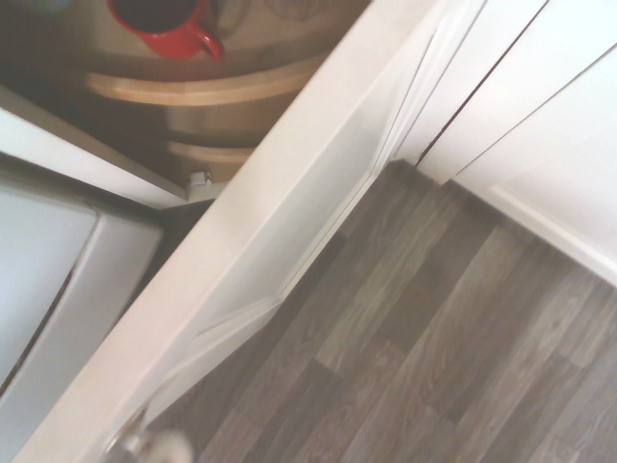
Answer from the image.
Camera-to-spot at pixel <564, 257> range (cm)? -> The depth is 96.9 cm.
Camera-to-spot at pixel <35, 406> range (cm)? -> The depth is 80.0 cm.
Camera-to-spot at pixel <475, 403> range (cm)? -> The depth is 95.7 cm.
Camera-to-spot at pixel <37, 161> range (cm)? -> The depth is 53.4 cm.
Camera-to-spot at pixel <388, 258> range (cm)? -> The depth is 98.1 cm.
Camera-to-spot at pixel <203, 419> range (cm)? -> The depth is 97.6 cm.
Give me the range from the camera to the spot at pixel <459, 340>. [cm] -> Estimated at 96.5 cm.
